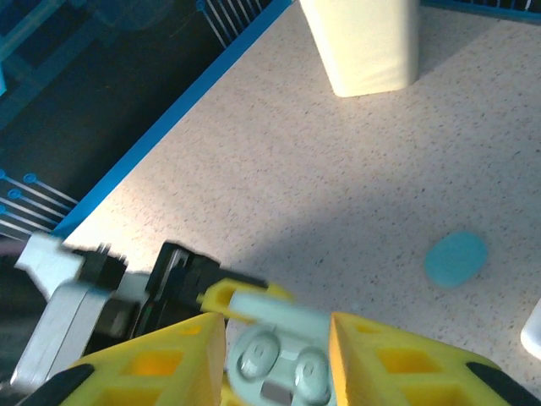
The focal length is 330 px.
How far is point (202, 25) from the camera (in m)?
0.624
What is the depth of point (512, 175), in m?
0.347
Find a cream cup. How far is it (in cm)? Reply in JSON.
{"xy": [363, 42], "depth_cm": 39.3}
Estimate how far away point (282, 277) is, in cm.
39.7
